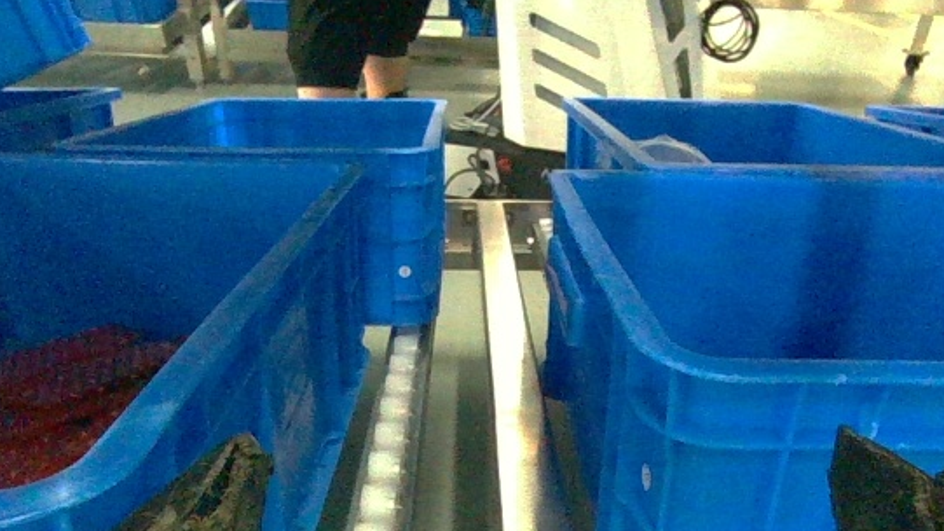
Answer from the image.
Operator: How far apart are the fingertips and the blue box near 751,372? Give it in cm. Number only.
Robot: 14.0
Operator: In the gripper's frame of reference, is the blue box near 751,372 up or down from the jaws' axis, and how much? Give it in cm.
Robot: down by 5.8
